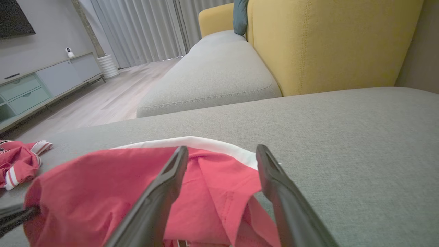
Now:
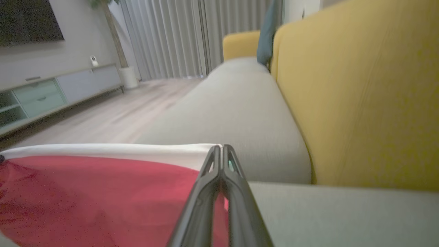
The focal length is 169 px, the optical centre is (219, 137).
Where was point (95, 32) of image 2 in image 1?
[65, 21]
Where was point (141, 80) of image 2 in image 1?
[120, 68]
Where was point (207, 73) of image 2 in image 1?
[187, 51]
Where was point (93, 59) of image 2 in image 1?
[68, 51]
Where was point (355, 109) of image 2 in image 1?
[301, 38]
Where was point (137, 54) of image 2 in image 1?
[111, 41]
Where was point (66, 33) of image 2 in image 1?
[36, 27]
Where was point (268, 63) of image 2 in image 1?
[245, 34]
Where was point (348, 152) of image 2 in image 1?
[302, 73]
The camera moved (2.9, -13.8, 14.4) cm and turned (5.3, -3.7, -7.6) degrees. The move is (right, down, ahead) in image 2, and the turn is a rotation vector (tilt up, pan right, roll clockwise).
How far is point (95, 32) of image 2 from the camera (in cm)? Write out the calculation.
Same point in image 1: (65, 21)
Lens distortion: too large to triangulate
Estimated depth ≈ 265.3 cm
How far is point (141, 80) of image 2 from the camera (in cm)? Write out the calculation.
Same point in image 1: (120, 68)
Lens distortion: small
Without the rotation = (120, 68) rotated by (-5.3, 3.7, 7.6) degrees = (145, 77)
Disparity in x = 145 - 141 = 4 px, too small to triangulate
Estimated depth ≈ 383.5 cm
